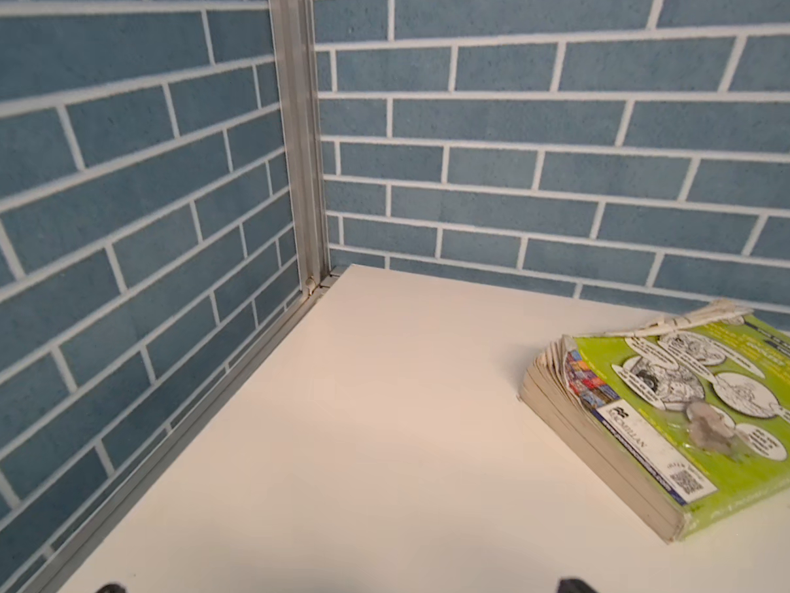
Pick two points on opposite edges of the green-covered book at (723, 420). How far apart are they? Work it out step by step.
Real span ≈ 13.3 cm
Endpoints: (675, 317), (761, 498)
Span in the image = √((761 − 675)² + (498 − 317)²) = 200 px
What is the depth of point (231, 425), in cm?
32.9
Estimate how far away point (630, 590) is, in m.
0.222
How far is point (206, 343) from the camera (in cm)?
42.3
